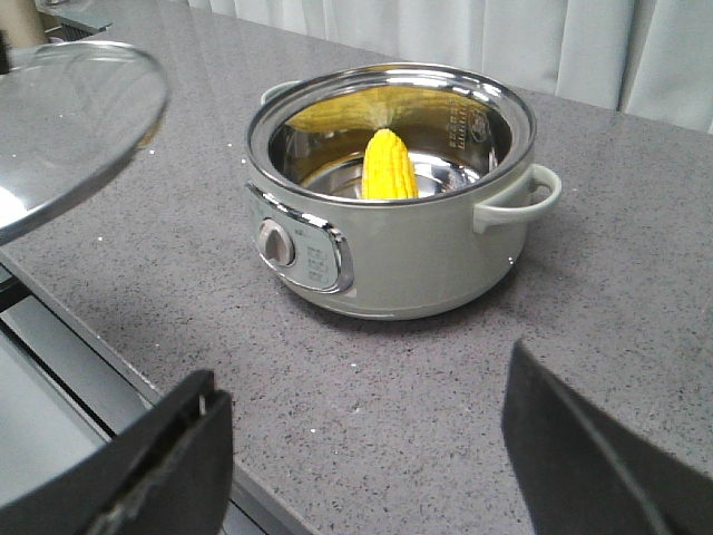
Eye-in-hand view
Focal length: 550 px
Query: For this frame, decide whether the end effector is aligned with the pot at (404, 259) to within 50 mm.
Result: No.
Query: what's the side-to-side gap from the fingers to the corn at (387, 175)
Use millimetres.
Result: right 24
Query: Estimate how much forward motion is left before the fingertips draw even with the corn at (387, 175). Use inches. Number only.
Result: 14.7
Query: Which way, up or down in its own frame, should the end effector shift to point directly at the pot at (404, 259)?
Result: down
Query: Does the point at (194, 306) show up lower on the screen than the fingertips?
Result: No.
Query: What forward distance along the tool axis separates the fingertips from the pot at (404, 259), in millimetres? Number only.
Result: 272
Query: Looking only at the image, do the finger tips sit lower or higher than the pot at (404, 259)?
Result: Lower.
